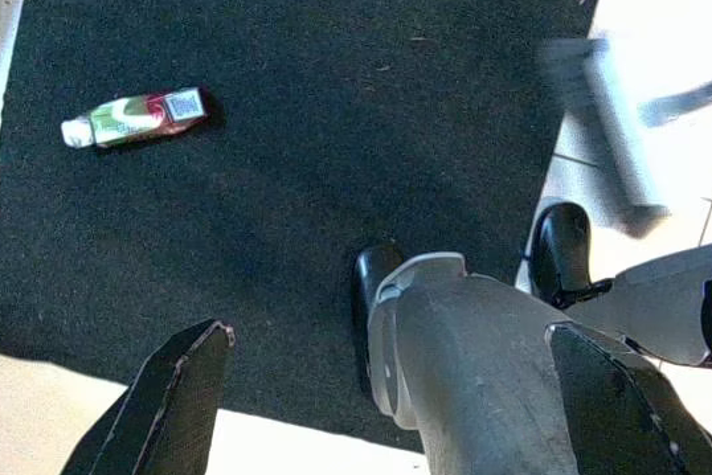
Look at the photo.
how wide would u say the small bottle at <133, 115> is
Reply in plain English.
Around 4.6 cm across.
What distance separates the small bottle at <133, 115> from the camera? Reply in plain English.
About 58.3 cm from the camera.
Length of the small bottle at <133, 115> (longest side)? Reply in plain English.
About 16.3 cm.
